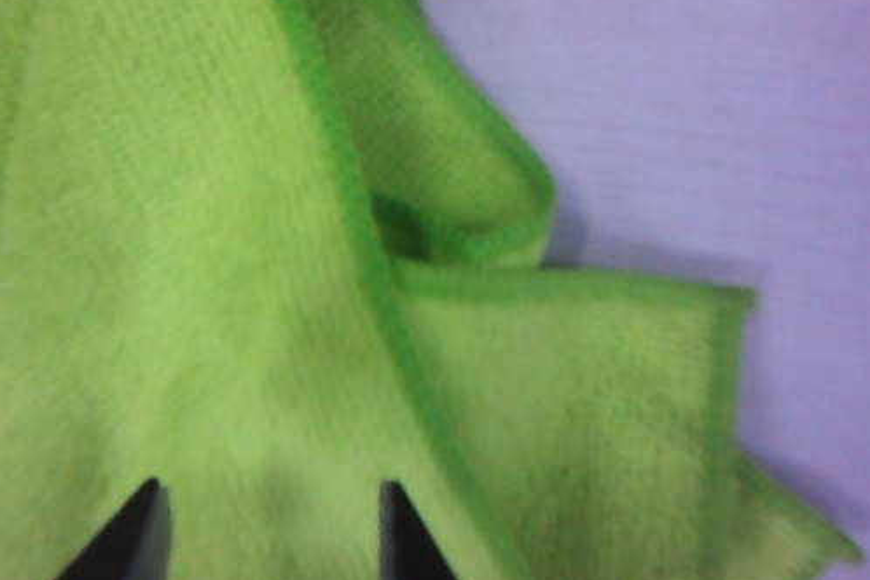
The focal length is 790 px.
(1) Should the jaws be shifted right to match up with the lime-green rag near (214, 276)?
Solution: No
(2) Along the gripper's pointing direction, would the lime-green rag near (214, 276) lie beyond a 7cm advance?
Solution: No
